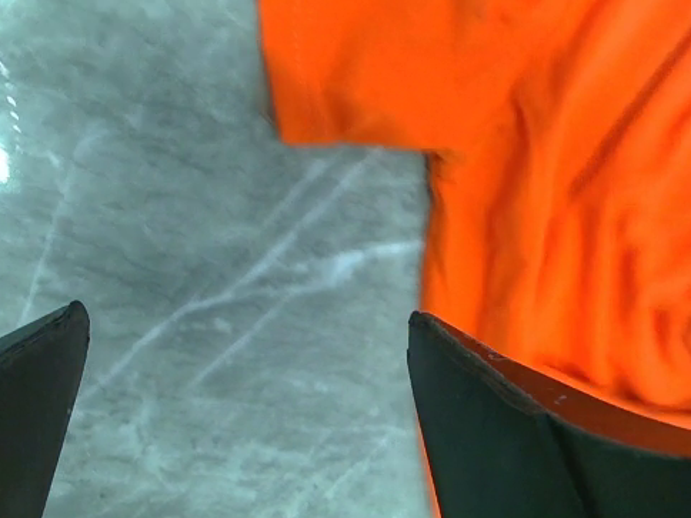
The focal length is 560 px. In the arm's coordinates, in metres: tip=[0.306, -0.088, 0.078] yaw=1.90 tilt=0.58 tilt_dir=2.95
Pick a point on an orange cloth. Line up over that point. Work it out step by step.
Orange cloth: at (541, 50)
Going straight down, the gripper lands at: (198, 236)
Error right in the picture: about 0.132 m
Error up in the picture: about 0.066 m
Picture right, in the arm's axes = (cos(yaw), sin(yaw)) = (cos(1.90), sin(1.90)) = (-0.323, 0.946)
Picture up, in the arm's axes = (-sin(yaw), cos(yaw)) = (-0.946, -0.323)
Move = error right * picture right + error up * picture up = 0.132 * (-0.323, 0.946) + 0.066 * (-0.946, -0.323) = (-0.105, 0.104) m
Goal = tip + move = (0.306, -0.088) + (-0.105, 0.104) = (0.201, 0.016) m
Distance to move = sqrt((-0.105)^2 + 0.104^2) = 0.148 m
Lined up already (within 0.02 m)? 0.148 >= 0.02, so no
